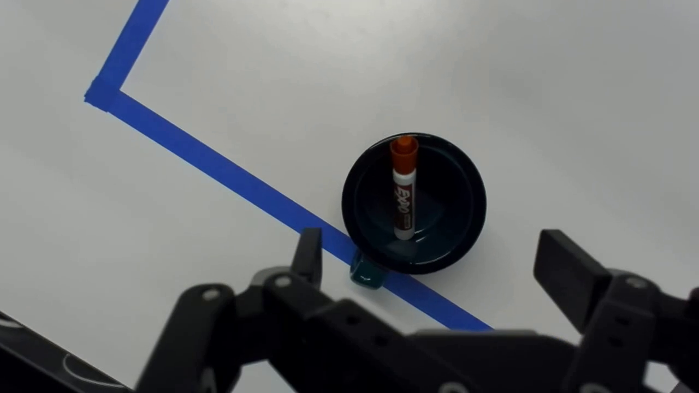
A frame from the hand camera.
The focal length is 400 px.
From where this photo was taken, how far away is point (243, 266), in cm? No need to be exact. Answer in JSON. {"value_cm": 39}
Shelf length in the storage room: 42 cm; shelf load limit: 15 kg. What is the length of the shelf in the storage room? The shelf in the storage room is 42 cm long.
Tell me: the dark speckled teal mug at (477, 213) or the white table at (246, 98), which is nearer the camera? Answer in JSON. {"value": "dark speckled teal mug"}
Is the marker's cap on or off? The marker's cap is on.
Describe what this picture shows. A robot gripper is above a white surface marked with blue tape, where a dark mug holds an Expo marker.
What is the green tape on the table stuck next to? The tape is blue, not green, and it runs beside and under the dark mug.
